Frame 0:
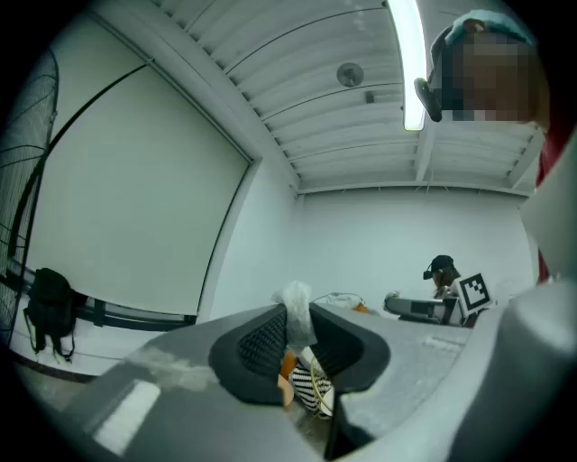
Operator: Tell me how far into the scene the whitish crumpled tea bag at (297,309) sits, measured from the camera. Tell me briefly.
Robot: Close to 0.1 m.
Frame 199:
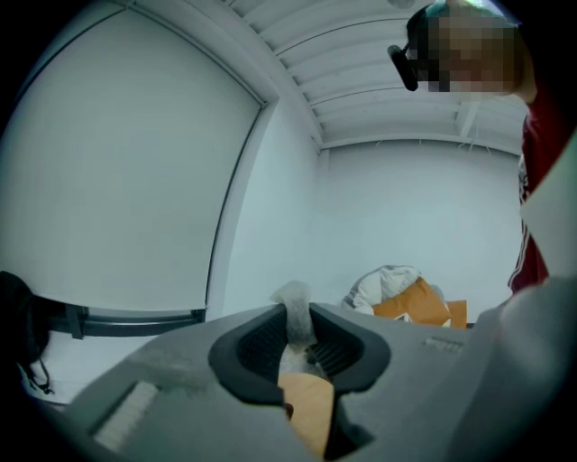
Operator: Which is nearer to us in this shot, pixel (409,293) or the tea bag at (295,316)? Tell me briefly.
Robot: Looks like the tea bag at (295,316).
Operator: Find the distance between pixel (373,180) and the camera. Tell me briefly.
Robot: Approximately 1.4 m.
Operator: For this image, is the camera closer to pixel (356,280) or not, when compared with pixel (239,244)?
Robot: no
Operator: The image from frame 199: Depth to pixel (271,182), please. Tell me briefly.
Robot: Maybe 1.1 m.
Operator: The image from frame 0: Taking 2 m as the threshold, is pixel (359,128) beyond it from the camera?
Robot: no
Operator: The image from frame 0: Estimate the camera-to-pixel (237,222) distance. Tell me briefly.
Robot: It's about 1.3 m away.
